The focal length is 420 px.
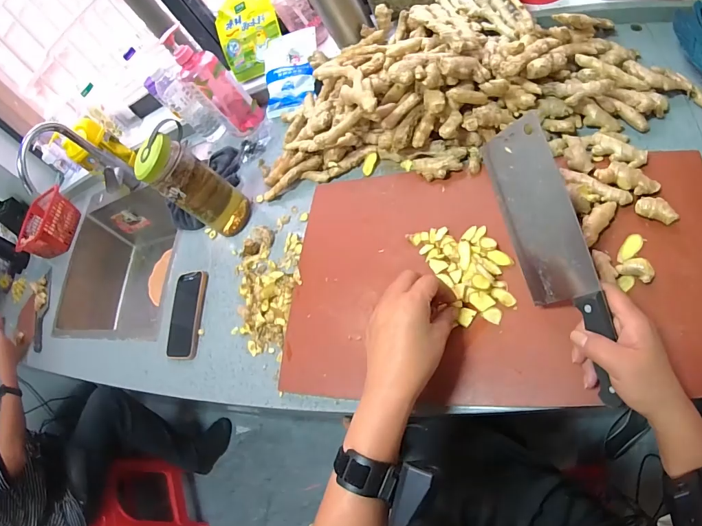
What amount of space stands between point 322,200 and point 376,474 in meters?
0.393

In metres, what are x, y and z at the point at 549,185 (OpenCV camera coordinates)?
(0.176, -0.072, 0.344)

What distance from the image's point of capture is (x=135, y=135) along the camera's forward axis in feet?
3.508

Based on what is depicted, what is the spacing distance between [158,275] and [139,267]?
250mm

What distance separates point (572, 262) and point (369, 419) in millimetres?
230

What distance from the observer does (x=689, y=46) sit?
0.425 m

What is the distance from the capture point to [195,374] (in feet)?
2.029

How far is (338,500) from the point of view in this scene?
1.100 feet

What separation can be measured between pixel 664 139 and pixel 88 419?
1.513 meters

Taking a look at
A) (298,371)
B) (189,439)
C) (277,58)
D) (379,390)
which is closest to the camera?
(379,390)

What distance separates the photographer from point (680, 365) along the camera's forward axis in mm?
303

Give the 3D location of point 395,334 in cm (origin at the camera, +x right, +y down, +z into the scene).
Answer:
(3.9, 6.4, 37.6)

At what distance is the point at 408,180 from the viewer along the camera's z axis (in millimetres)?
554

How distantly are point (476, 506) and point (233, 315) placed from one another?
44.0 centimetres

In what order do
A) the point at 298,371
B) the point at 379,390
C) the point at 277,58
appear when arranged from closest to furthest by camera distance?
the point at 379,390 → the point at 298,371 → the point at 277,58

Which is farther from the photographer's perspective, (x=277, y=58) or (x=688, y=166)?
(x=277, y=58)

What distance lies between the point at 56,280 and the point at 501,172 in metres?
1.322

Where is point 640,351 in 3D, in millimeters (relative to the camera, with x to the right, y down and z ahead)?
(230, 74, 278)

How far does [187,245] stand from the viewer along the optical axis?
0.757m

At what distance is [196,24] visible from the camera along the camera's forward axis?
78.6 centimetres

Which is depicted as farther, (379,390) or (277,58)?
(277,58)

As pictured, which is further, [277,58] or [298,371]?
[277,58]

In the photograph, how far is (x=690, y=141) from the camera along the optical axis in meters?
0.390
